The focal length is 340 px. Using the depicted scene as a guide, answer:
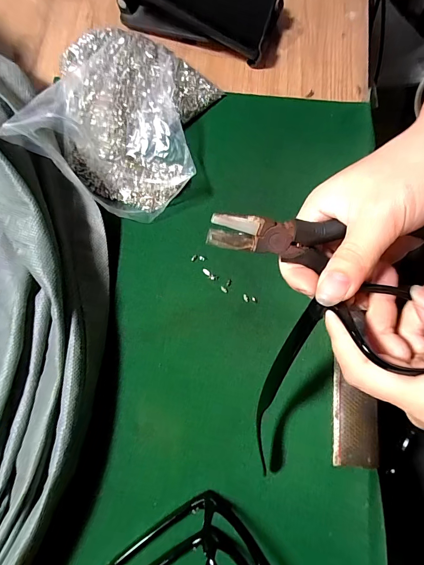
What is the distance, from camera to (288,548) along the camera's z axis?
24.2cm

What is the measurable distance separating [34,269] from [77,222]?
5.8cm

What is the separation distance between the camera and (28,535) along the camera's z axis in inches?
8.93

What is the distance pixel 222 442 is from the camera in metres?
0.26

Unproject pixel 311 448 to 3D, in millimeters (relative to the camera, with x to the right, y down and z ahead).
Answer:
(77, 125, 257)

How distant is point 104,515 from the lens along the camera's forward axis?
0.26 meters

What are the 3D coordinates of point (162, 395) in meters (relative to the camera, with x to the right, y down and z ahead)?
(-0.037, 0.088, 0.274)

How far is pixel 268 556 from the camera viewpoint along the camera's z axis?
24.2 cm

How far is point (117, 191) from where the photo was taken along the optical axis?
1.025ft

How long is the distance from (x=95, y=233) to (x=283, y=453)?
0.752ft

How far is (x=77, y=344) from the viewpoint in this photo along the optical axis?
255 mm

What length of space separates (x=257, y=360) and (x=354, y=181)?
157 mm

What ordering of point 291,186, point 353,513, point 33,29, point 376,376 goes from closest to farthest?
1. point 376,376
2. point 353,513
3. point 291,186
4. point 33,29

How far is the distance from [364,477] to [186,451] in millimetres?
133

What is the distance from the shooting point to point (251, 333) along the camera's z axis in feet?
0.91

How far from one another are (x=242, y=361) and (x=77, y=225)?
0.566ft

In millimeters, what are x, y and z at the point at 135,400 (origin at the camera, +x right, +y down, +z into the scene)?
(-58, 92, 277)

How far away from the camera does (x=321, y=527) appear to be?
0.793 feet

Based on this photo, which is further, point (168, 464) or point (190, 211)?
point (190, 211)

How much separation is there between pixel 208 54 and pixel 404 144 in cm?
26.5

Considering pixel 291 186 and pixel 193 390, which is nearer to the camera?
pixel 193 390

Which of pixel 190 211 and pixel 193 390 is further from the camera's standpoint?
pixel 190 211

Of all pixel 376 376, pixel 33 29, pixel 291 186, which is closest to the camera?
pixel 376 376
